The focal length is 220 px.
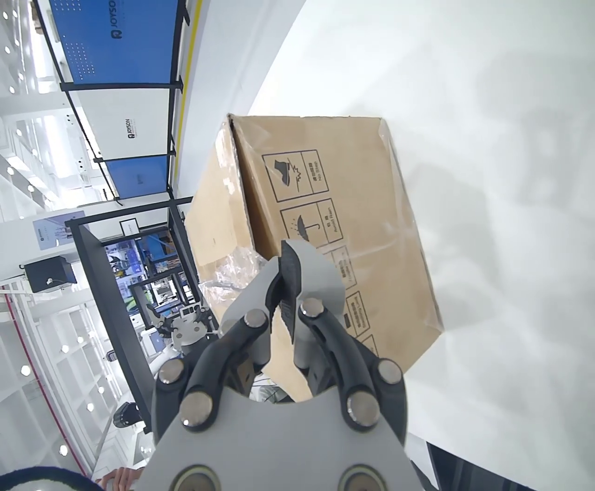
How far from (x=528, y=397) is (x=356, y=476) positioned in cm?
26.4

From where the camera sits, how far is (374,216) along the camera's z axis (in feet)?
0.670

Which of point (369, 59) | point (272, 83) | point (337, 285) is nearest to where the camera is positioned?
point (337, 285)

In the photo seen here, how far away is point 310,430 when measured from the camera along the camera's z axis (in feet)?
0.173

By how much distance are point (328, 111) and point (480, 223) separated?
20.7cm

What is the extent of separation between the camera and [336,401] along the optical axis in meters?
0.059

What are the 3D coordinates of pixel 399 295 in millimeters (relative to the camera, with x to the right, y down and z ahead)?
(101, 48, 208)

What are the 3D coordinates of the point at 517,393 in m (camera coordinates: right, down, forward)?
(0.214, 0.139, 0.192)

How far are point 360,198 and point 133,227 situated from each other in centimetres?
393.0

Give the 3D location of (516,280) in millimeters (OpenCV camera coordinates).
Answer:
(184, 28, 172)

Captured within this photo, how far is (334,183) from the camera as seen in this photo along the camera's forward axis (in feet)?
0.600

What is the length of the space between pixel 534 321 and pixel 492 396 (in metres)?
0.103

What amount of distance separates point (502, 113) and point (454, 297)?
0.165 metres

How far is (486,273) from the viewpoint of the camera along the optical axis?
189 millimetres

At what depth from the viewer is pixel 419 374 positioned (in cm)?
28.5

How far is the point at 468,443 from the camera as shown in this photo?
25.0cm

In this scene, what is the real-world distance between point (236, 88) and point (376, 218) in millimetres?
1791

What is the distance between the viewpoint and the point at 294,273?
0.100 m

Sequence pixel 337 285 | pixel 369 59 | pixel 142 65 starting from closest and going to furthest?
pixel 337 285 → pixel 369 59 → pixel 142 65

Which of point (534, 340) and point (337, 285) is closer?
point (337, 285)

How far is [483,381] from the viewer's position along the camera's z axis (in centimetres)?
21.8

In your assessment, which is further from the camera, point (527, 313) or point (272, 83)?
point (272, 83)

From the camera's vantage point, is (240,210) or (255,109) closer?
(240,210)
